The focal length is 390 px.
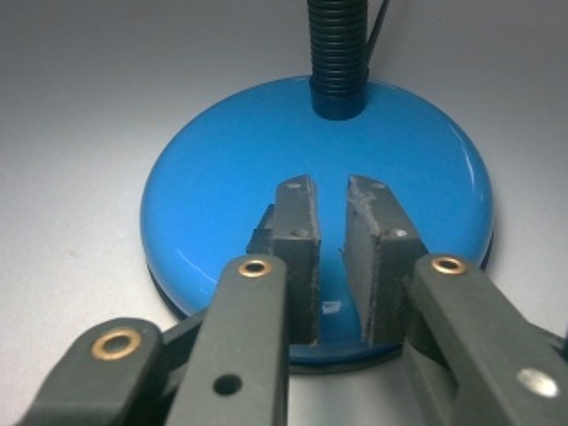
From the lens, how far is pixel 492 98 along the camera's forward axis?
20.0 centimetres

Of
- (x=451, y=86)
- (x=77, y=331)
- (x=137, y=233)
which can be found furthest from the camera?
(x=451, y=86)

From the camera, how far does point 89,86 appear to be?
0.25 m

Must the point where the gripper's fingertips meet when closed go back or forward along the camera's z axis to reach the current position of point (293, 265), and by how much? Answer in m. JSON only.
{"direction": "back", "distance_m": 0.034}

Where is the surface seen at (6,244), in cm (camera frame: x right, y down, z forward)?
(-12.3, 1.4, 17.6)

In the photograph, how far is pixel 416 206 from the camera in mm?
133

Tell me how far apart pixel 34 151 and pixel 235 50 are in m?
0.14

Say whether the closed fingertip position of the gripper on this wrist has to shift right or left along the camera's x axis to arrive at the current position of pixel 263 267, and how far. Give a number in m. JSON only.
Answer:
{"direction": "left", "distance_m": 0.018}

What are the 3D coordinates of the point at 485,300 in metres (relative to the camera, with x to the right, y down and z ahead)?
(0.033, 0.014, 0.061)

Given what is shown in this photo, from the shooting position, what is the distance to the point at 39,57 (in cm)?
28.3

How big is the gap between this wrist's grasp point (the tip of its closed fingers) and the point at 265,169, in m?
0.05

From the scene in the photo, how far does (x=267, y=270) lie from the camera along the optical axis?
0.07m

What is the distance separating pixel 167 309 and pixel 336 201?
7.4 centimetres

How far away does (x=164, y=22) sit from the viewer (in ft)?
0.97

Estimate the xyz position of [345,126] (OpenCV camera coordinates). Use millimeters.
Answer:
(26, -36, 161)

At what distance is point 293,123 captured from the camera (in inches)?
6.53

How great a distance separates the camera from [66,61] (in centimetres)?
27.6

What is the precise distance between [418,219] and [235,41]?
7.74 inches

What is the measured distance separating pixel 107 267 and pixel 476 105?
0.639 ft

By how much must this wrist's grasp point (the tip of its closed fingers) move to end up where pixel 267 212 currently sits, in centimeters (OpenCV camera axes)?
(-2.0, -0.7, 2.2)

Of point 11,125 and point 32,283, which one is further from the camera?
point 11,125

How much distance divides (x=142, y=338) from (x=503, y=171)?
0.17m

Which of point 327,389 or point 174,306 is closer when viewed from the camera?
point 327,389

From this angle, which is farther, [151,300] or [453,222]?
[151,300]

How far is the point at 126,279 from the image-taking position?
15.7 centimetres

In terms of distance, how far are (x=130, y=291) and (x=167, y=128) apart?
0.10 meters

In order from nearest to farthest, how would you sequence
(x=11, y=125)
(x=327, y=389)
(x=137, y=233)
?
(x=327, y=389), (x=137, y=233), (x=11, y=125)
